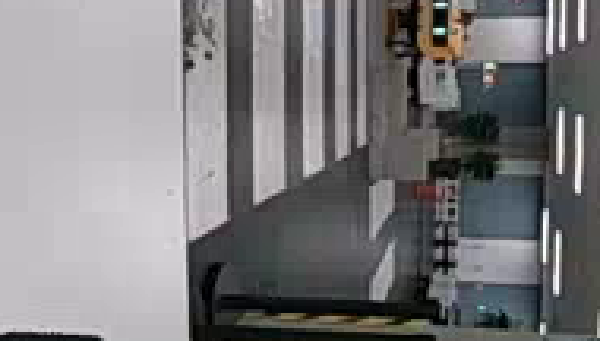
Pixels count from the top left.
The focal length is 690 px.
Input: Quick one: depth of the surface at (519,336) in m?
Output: About 2.8 m.
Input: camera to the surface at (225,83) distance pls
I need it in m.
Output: About 2.8 m.
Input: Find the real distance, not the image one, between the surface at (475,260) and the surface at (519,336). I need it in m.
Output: About 8.2 m.
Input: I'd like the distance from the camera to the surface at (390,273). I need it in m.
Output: About 8.3 m.
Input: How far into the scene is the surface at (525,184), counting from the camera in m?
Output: About 10.7 m.
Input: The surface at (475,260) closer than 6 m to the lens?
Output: No.
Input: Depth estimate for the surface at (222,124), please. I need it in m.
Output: About 2.8 m.
